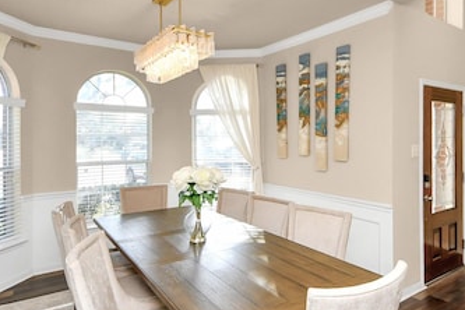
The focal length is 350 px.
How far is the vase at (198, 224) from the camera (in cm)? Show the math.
Edges: (197, 207), (197, 245)
True span ≈ 25.6 cm
Span in pixels = 245 - 207 = 38 px
Distance = focal length * true span / span in pixels = 350 * 25.6 / 38 = 235.8 cm
